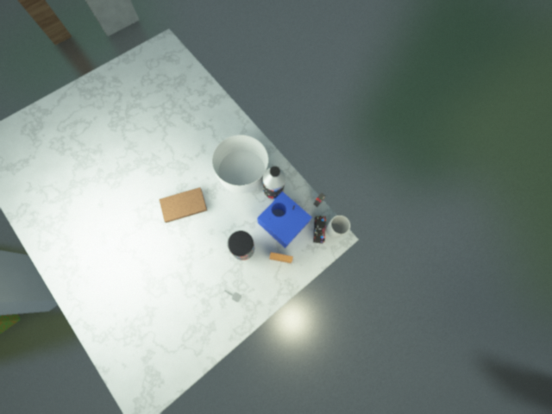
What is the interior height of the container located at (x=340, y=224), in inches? 3.0
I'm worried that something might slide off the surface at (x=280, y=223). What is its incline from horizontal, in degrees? 0
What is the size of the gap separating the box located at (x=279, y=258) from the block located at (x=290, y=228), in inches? 1.1
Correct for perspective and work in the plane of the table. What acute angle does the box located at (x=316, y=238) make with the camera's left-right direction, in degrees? 85
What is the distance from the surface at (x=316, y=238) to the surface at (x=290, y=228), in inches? 3.7
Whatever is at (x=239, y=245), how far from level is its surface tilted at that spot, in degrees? 0
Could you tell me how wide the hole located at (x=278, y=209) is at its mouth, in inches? 1.8
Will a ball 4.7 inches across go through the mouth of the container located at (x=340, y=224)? no
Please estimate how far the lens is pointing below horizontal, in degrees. 73
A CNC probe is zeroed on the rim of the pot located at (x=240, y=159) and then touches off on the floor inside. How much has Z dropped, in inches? 3.3
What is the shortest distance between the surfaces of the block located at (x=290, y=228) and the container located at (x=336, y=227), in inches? 2.2
